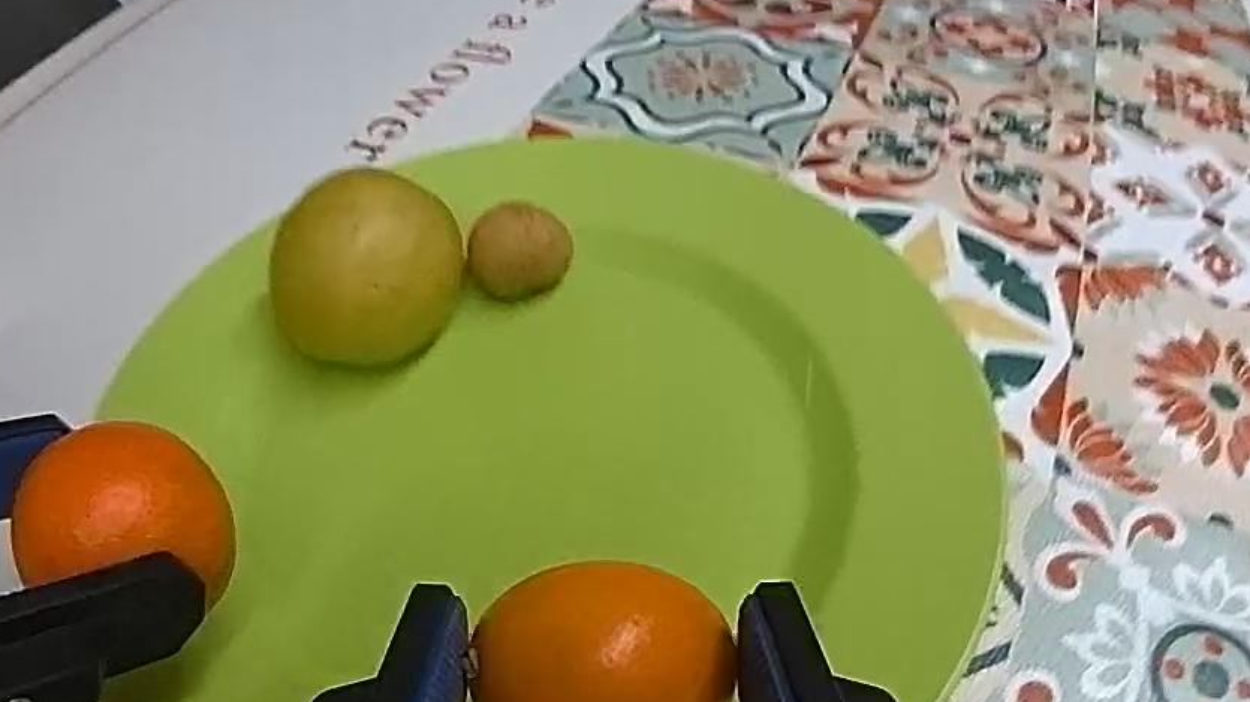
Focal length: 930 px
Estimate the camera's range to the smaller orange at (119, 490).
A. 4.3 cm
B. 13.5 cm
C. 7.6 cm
B. 13.5 cm
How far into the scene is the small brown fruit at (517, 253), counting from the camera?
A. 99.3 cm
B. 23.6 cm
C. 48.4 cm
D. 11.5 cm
B. 23.6 cm
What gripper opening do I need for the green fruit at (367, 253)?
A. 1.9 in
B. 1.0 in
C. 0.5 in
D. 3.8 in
A. 1.9 in
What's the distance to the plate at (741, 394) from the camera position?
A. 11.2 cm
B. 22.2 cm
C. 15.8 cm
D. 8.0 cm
B. 22.2 cm
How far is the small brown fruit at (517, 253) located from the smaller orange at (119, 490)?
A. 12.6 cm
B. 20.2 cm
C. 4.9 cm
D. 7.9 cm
A. 12.6 cm
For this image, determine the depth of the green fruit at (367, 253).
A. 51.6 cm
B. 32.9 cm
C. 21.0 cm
C. 21.0 cm
